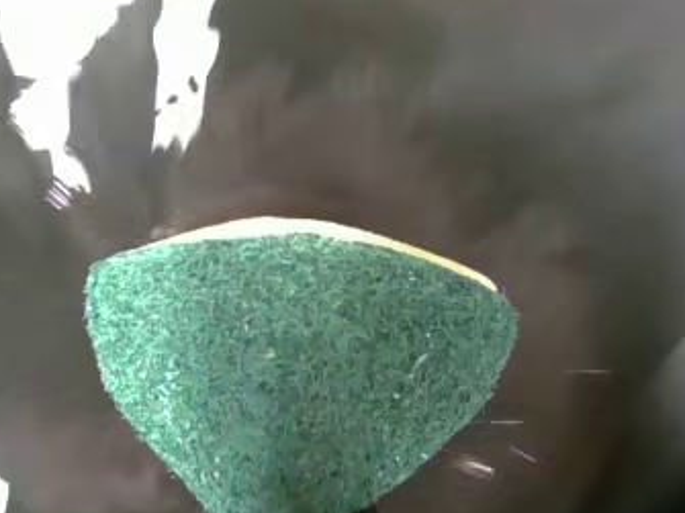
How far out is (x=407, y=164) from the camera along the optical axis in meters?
0.11

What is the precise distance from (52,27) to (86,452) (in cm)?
7.3

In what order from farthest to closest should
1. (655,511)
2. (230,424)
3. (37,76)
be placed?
(655,511) → (37,76) → (230,424)

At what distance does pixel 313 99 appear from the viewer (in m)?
0.11

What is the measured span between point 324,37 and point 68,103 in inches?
1.70

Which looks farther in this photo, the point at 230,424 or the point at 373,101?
the point at 373,101

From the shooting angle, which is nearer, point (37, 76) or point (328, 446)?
point (328, 446)

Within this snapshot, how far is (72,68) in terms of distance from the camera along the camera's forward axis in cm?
10.6

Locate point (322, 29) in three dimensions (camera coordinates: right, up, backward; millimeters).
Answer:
(-4, 37, -110)

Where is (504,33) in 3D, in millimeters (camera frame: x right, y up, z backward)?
(27, 37, -113)

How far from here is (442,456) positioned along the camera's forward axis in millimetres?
122

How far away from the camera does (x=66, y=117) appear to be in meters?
0.11

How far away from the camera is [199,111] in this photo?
109mm

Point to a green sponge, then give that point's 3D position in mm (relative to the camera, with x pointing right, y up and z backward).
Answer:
(295,372), at (-6, -14, -79)

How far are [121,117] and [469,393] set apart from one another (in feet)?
0.23

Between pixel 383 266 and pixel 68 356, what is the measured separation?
2.47 inches

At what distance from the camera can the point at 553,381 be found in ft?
0.40

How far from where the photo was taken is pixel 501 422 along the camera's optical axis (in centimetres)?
12.3
